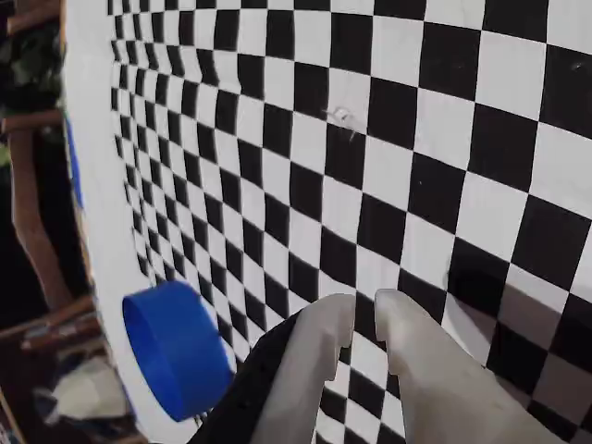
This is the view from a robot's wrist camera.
the box at (177, 356) further than 10 cm from cam
(yes/no)
yes
point (261, 85) further than 37 cm from cam
(yes/no)
no
point (188, 302) further than 53 cm from cam
(yes/no)
no
point (373, 165) further than 20 cm from cam
(yes/no)
no
point (165, 112) further than 20 cm from cam
(yes/no)
yes
